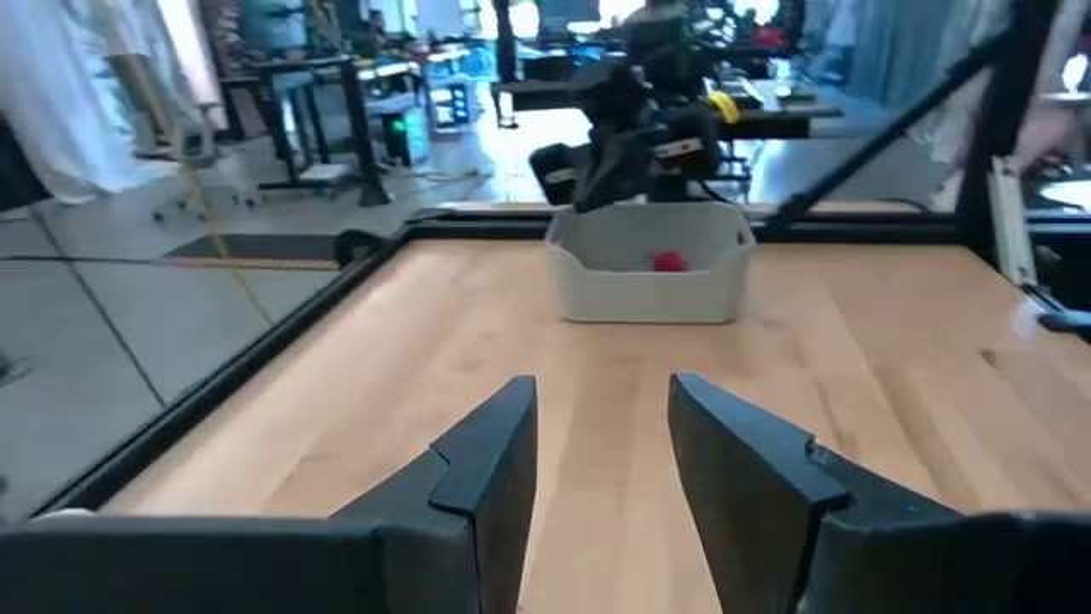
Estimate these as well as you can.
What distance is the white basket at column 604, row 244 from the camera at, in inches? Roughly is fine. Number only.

25

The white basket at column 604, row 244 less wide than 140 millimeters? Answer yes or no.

no

